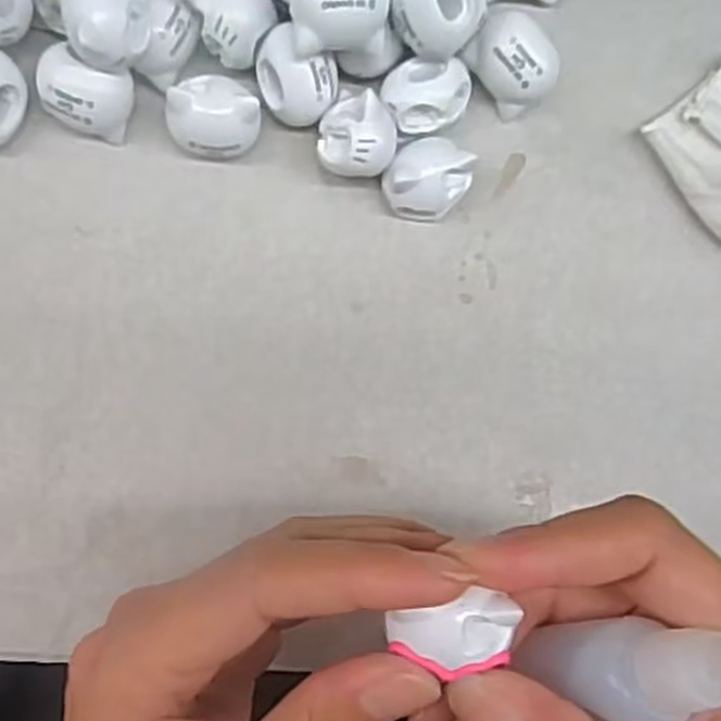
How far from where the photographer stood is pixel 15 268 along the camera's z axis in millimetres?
251

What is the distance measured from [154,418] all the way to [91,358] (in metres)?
0.03

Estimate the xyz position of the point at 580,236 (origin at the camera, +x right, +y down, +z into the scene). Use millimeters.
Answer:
(67, -36, 275)

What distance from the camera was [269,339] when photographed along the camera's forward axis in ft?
0.85

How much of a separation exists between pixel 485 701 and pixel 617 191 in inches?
6.71

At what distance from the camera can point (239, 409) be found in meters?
0.26

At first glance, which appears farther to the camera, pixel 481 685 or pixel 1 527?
pixel 1 527

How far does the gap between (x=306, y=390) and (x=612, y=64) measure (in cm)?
13.6

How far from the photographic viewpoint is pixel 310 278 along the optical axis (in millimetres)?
262

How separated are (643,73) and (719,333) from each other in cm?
8.2

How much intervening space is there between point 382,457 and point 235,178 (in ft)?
0.30

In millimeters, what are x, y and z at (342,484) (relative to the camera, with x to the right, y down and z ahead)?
(-5, 38, 256)

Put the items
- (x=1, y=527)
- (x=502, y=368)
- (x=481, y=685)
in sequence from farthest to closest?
(x=502, y=368) → (x=1, y=527) → (x=481, y=685)

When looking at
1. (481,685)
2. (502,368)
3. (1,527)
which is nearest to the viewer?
(481,685)

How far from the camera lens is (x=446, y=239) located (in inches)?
10.58

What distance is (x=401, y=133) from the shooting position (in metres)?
0.26

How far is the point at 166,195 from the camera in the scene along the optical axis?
25.9 cm

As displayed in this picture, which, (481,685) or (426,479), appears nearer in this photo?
(481,685)

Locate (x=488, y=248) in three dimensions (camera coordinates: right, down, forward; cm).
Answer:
(3.8, -3.2, 27.0)

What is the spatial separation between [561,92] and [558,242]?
0.04 metres

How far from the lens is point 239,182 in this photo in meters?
0.26

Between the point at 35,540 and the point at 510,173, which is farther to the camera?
the point at 510,173

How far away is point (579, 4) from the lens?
280mm
